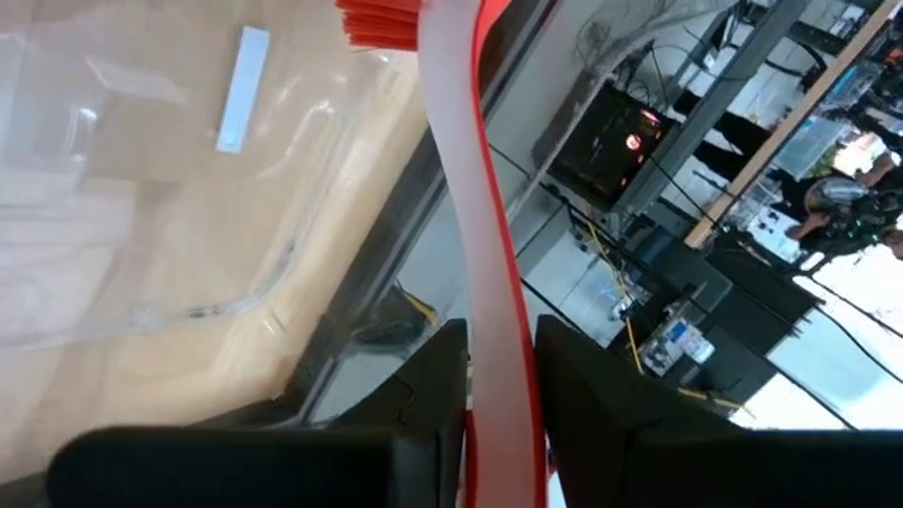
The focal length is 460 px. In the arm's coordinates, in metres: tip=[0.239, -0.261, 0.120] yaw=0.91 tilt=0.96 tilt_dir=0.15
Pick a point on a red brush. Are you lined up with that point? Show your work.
Red brush: at (459, 170)
Where the gripper would land if lowered vertically: (231, 106)
Offset right in the picture ≈ 0.011 m
Offset up in the picture ≈ 0.030 m, ignoring height (the point only appears below the landing spot because of the viewpoint)
Picture right, in the arm's axes = (cos(yaw), sin(yaw)) = (cos(0.91), sin(0.91)) = (0.614, 0.790)
Picture up, in the arm's axes = (-sin(yaw), cos(yaw)) = (-0.790, 0.614)
Move = offset right * picture right + offset up * picture up = 0.011 * (0.614, 0.790) + 0.030 * (-0.790, 0.614) = (-0.017, 0.027) m
New position = tip + move = (0.239, -0.261) + (-0.017, 0.027) = (0.222, -0.234) m
Distance to move = sqrt((-0.017)^2 + 0.027^2) = 0.032 m
Lined up (within 0.02 m)? 0.032 >= 0.02, so no
